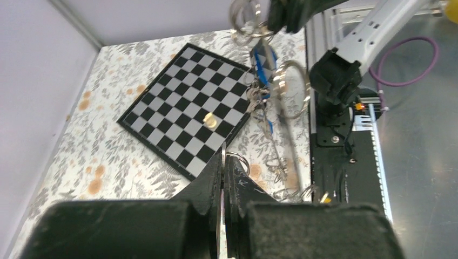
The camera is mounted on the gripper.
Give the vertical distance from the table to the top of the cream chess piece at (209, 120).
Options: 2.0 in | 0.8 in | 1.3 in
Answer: 2.0 in
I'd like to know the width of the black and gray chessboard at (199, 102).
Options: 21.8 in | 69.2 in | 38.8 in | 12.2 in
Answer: 12.2 in
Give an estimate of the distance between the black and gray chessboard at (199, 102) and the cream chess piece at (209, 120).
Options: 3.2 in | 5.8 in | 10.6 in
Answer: 3.2 in
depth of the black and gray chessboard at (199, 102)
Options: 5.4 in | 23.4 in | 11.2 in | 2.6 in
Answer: 23.4 in
